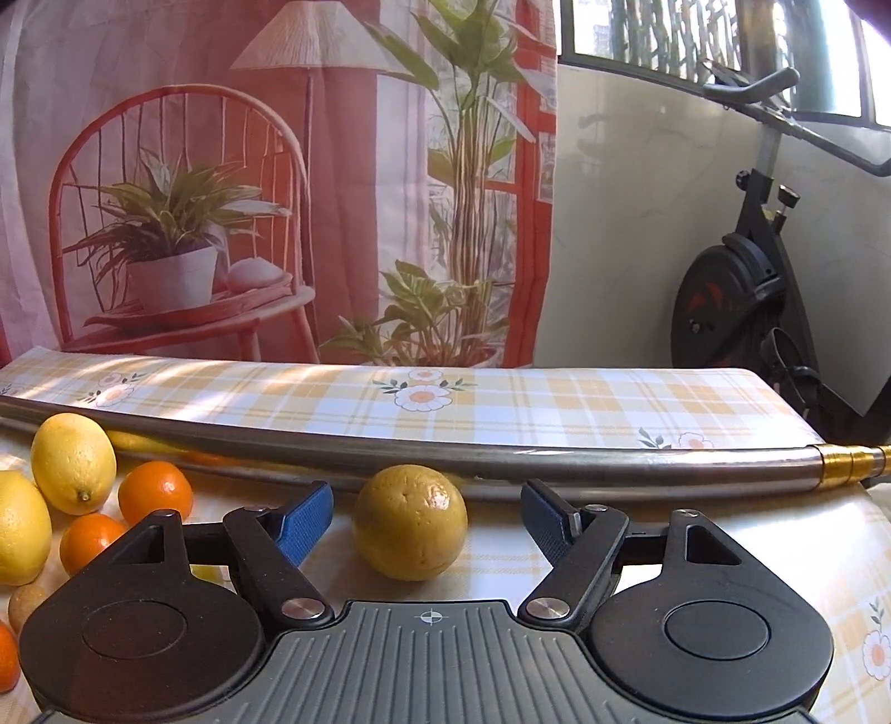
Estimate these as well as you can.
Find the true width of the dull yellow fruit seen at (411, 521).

~2 inches

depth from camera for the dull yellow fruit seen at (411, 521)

~6 inches

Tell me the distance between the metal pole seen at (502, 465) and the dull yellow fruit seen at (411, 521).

~2 inches

